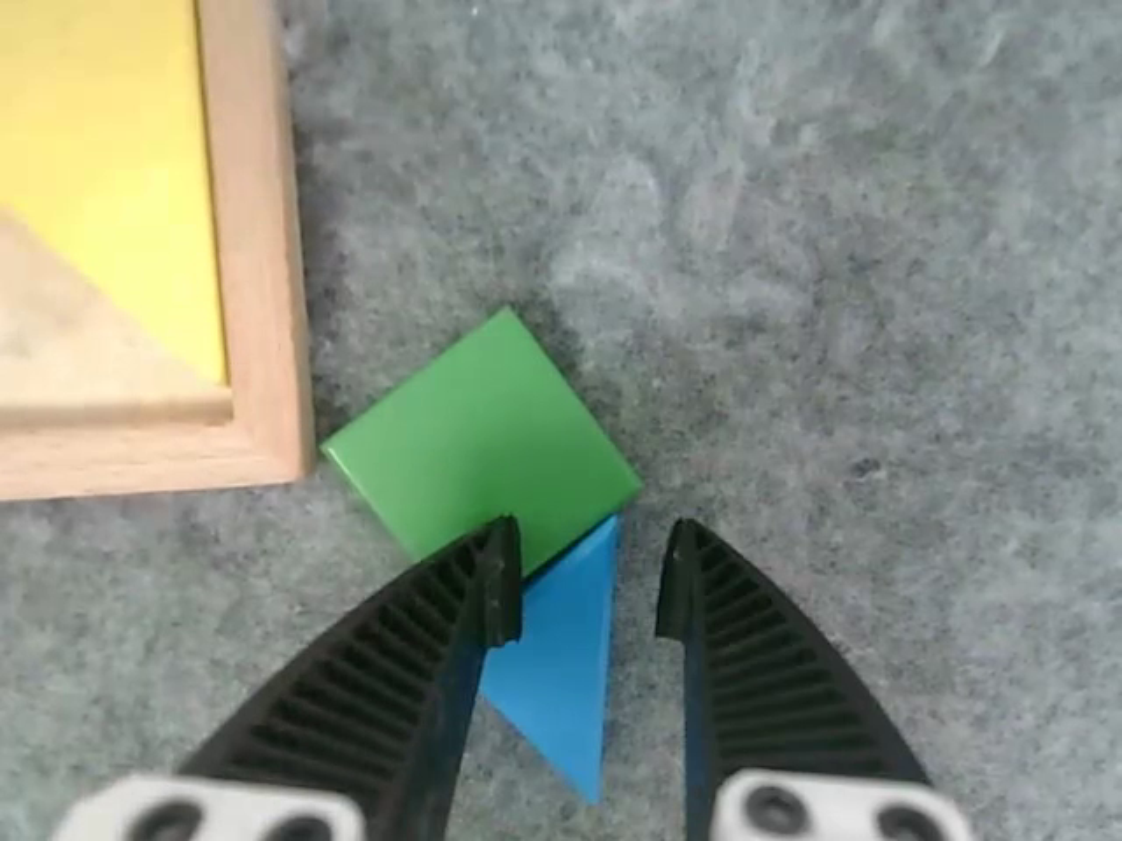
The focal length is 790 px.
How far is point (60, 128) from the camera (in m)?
0.110
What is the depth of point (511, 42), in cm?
12.3
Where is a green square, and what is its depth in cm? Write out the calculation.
Position in the image: (484, 437)
Edges: (414, 374), (551, 557)
Span in the image = √((551 − 414)² + (557 − 374)²) = 229 px
Physical span ≈ 3.5 cm
Distance = focal length × physical span / span in the image = 790 × 3.5 / 229 = 12.1 cm
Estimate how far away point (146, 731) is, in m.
0.129
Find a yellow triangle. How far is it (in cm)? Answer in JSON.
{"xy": [102, 135], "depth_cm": 11.0}
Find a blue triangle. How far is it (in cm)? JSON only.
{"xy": [547, 678], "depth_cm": 12.6}
